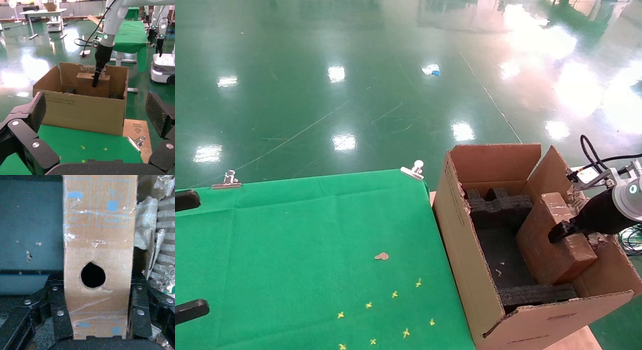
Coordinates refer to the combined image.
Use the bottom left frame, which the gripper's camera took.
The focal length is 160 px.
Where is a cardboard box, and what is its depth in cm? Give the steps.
Position in the image: (97, 241)
Opposite edges: (64, 257), (132, 257)
Span in the image = 132 − 64 = 68 px
True span ≈ 4.7 cm
Distance = focal length × true span / span in the image = 160 × 4.7 / 68 = 11.1 cm
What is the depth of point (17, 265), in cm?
29.9
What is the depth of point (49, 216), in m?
0.284
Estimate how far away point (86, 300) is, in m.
0.117
